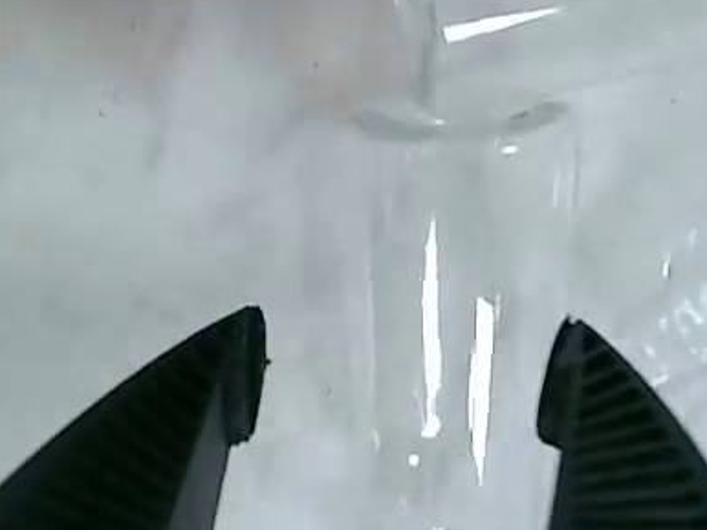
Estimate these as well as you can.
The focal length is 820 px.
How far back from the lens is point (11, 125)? 166 millimetres
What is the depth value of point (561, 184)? 183 millimetres
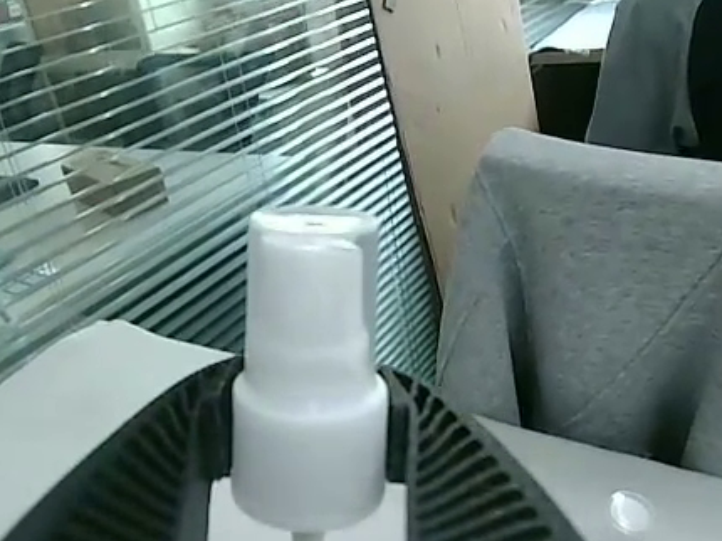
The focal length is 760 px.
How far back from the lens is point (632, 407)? 524 millimetres
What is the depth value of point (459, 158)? 1383 millimetres
